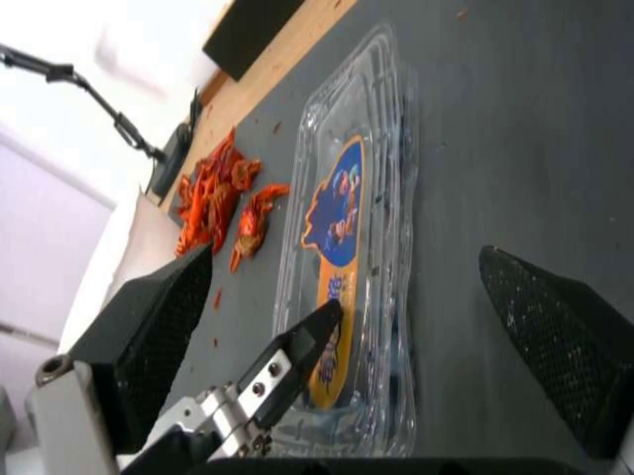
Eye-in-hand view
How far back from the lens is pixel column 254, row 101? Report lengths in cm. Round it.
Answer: 52 cm.
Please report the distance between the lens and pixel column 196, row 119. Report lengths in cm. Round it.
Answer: 76 cm.
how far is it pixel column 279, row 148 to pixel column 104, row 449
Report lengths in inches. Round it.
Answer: 14 in.
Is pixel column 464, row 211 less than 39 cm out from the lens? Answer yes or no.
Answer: Yes.
